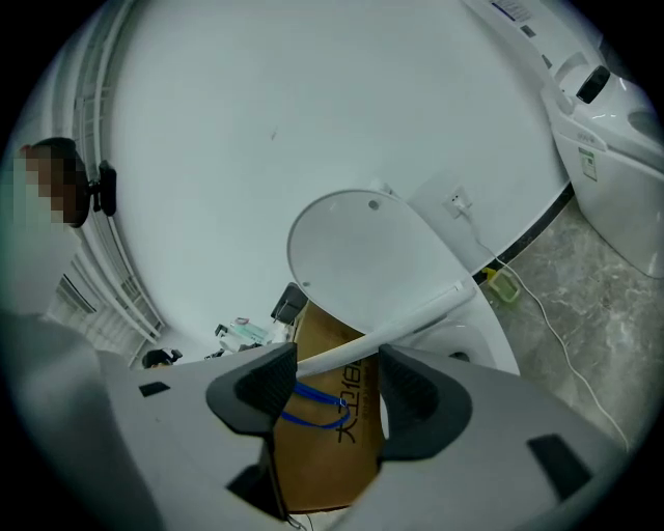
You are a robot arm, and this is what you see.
Query: Looking at this photo, is the point at (272, 215) or the point at (261, 250) farther from where the picture was taken? Answer in a sentence.
Result: The point at (261, 250) sits farther back.
Query: Depth of the point at (271, 261) from the viewer? Tell me briefly.
Result: 699 mm, roughly.
Query: How much extra distance from the camera does the point at (205, 274) have compared with the point at (322, 409)? Tell me briefly.
Result: About 508 mm.
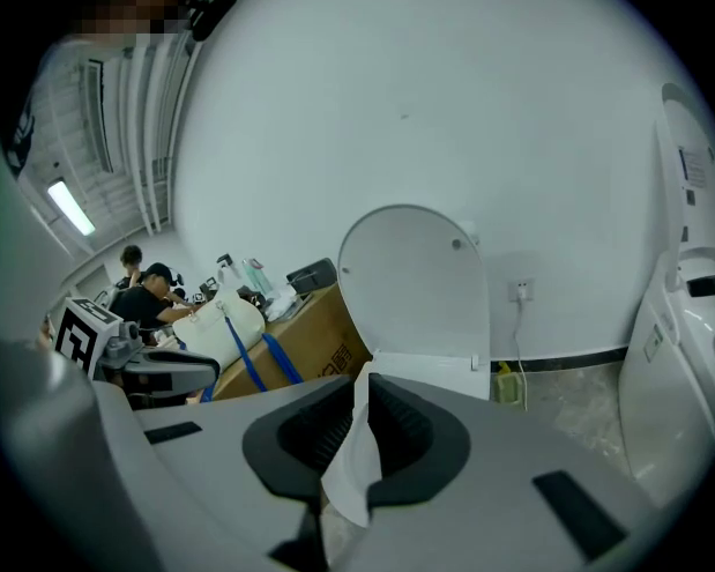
Query: Looking at this photo, is the point at (445, 347) or the point at (344, 186) farther from where the picture was taken? Answer in a sentence.
Result: The point at (344, 186) sits farther back.
Query: Depth of the point at (448, 265) from the viewer? Tell me briefly.
Result: 312 mm, roughly.
Query: How much extra distance from the camera does the point at (230, 225) have compared with the point at (347, 366)? Tell me briefly.
Result: About 521 mm.
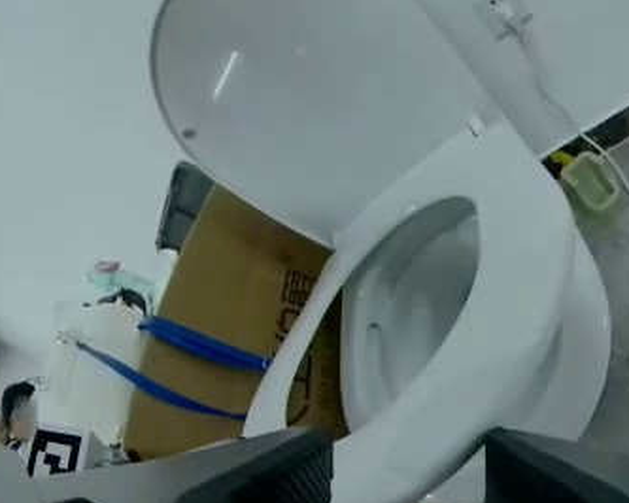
Query: Looking at this photo, is the point at (299, 195) or the point at (325, 254) farther from where the picture was taken? Answer in a sentence.
Result: The point at (325, 254) sits farther back.
Query: Depth of the point at (425, 167) from the viewer? Tell me briefly.
Result: 353 mm, roughly.
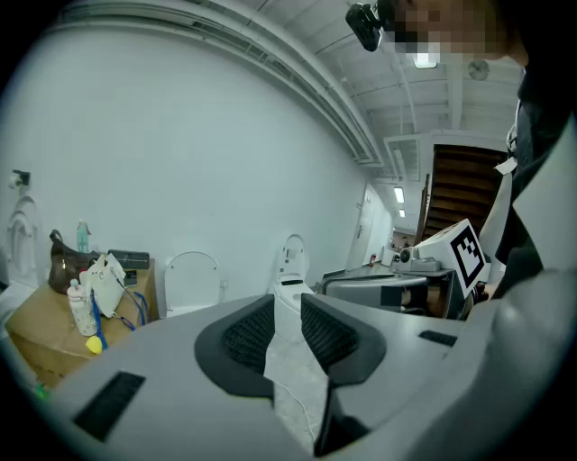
Query: Looking at this photo, is the point at (251, 170) or the point at (315, 152) farther from where the picture was taken? Answer in a sentence.
Result: The point at (315, 152) sits farther back.
Query: Depth of the point at (226, 124) from the viewer? Tell me briefly.
Result: 898 mm, roughly.
